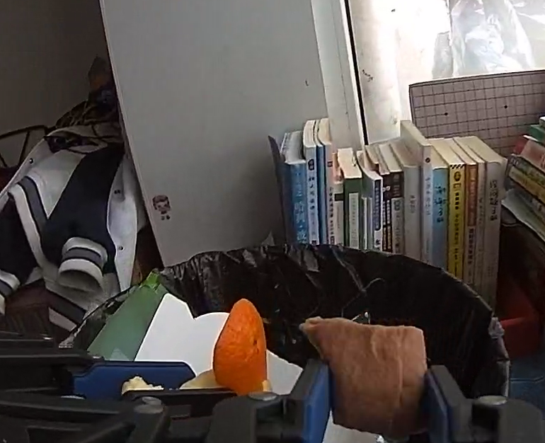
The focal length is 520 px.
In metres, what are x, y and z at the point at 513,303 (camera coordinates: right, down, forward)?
(0.292, 0.101, 0.591)

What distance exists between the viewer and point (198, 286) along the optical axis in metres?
0.40

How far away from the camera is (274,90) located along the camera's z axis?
739 mm

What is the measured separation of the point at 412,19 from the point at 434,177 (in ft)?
0.93

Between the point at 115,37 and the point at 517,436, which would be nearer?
the point at 517,436

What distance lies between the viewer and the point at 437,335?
318 millimetres

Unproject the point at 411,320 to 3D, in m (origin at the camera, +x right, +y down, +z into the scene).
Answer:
(0.093, 0.068, 0.345)

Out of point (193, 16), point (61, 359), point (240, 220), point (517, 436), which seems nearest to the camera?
point (517, 436)

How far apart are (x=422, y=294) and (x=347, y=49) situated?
0.50 meters

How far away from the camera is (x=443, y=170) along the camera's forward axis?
1.955 feet

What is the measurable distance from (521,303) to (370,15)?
0.46m

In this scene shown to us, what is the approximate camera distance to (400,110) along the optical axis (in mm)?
777

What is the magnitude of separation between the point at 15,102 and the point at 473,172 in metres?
1.50

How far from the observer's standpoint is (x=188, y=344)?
1.066 ft

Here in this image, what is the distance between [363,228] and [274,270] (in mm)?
233

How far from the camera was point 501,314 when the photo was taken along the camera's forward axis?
61.3 cm

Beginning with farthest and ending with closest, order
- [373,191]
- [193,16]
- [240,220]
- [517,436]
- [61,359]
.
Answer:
1. [240,220]
2. [193,16]
3. [373,191]
4. [61,359]
5. [517,436]

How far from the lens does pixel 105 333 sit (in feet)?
1.09

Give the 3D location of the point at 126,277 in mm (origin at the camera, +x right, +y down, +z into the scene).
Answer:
(-229, 84, 796)

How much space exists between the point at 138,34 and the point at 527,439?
30.22 inches

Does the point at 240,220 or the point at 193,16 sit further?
the point at 240,220

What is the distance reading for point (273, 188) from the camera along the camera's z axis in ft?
2.60
